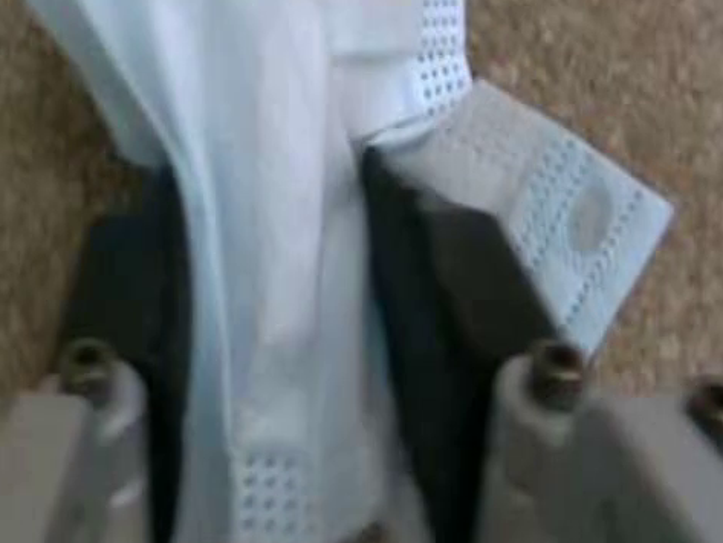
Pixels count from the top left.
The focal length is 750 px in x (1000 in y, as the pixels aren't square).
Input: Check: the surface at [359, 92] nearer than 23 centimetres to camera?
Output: yes
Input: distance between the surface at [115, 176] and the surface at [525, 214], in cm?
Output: I get 7.5 centimetres.
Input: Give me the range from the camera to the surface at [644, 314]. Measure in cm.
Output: I'd say 15.8 centimetres.
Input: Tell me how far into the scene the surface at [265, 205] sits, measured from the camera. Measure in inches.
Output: The surface at [265, 205] sits about 4.6 inches away.
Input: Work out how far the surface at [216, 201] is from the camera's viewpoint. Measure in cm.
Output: Maybe 11.6 centimetres.
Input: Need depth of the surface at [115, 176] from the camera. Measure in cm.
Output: 13.3 centimetres.
